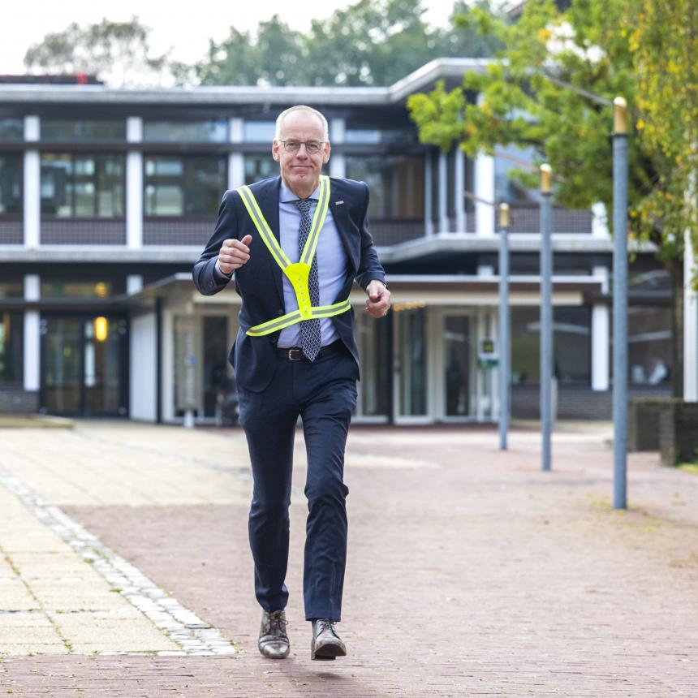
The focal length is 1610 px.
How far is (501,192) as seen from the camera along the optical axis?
37.4 m

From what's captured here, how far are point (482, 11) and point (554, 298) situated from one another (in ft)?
33.5

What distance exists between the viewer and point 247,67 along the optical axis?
78.0 meters

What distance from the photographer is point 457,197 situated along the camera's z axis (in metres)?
38.2

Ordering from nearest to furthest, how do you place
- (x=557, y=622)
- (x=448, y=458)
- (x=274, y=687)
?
(x=274, y=687) → (x=557, y=622) → (x=448, y=458)

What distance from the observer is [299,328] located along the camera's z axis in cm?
574

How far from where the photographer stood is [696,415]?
1984 centimetres

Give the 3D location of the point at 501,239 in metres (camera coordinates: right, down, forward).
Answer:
(2.21, -1.59, 23.31)

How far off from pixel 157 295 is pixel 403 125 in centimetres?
840

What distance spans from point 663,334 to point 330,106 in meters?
9.96

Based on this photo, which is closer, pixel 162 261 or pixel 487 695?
pixel 487 695

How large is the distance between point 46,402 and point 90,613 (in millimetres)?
33667

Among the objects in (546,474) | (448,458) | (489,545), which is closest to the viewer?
(489,545)

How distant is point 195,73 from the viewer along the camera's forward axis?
7738 centimetres

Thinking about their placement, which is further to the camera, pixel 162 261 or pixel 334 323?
pixel 162 261

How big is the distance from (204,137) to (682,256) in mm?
19828

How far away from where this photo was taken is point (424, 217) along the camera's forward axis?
4041 centimetres

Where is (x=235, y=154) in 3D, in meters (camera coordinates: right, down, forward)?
(-2.80, -4.81, 39.97)

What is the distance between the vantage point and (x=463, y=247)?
37.4 m

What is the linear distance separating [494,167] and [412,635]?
1220 inches

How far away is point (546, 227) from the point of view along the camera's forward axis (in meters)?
19.2

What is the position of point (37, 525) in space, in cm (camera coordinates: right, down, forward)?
(-227, 129, 1177)
